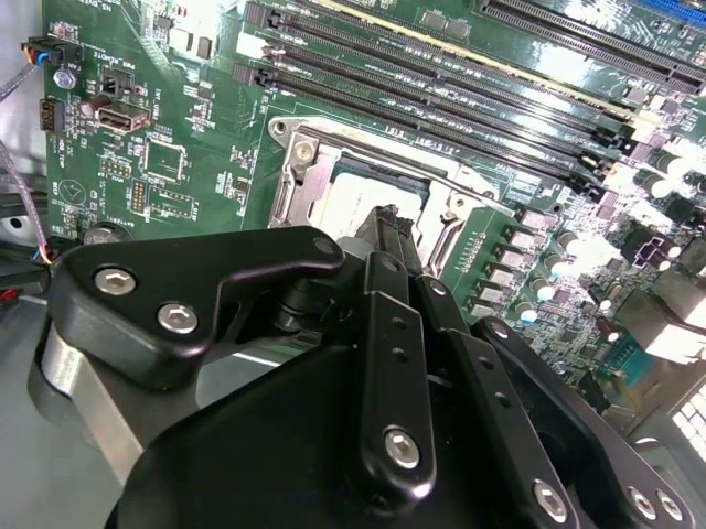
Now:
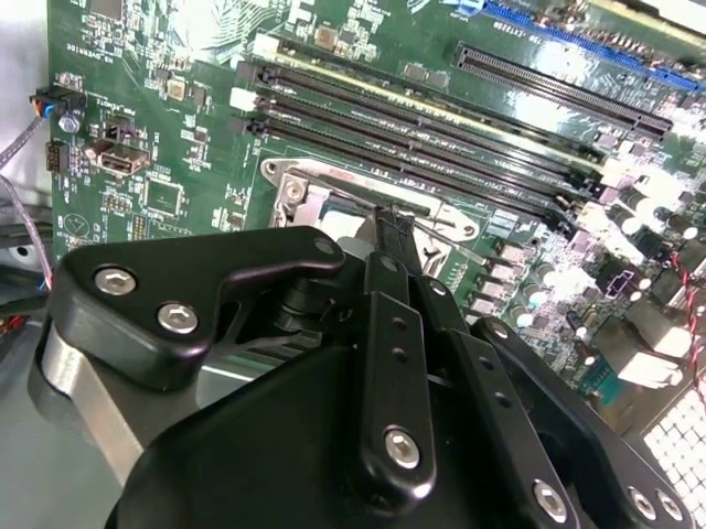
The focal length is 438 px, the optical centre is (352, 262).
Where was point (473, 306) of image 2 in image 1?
[491, 278]
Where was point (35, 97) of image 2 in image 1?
[28, 44]
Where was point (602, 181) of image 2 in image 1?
[634, 136]
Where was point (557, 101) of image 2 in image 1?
[585, 52]
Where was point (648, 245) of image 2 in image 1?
[678, 210]
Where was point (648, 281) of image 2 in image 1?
[677, 249]
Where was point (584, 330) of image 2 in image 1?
[608, 303]
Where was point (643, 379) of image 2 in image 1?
[673, 354]
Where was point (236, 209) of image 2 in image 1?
[242, 174]
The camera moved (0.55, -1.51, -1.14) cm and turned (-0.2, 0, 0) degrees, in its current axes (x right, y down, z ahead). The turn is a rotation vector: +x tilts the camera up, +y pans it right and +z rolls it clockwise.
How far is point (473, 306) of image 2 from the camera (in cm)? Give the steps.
Match in image 1: (491, 278)
Lens distortion: small
Corrected for the turn = (491, 278) rotated by (0.2, 0, 0) degrees = (491, 276)
Parallax in y = 276 - 306 = -30 px
Pixels from centre = 276 - 262 = 14 px
Depth = (focal length * move down - pixels from centre * move ahead) / parallax = (438 * (-1.51) - 14 * (-1.14)) / (-30) = (-661.38 - (-15.96)) / (-30) = -645.42 / (-30) = 21.5 cm
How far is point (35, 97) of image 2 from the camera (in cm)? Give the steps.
Match in image 1: (28, 44)
Lens distortion: small
Corrected for the turn = (28, 44) rotated by (0.2, 0, 0) degrees = (27, 42)
Parallax in y = 42 - 97 = -55 px
Pixels from centre = 42 - 262 = -220 px
Depth = (focal length * move down - pixels from centre * move ahead) / parallax = (438 * (-1.51) - (-220) * (-1.14)) / (-55) = (-661.38 - 250.8) / (-55) = -912.18 / (-55) = 16.6 cm
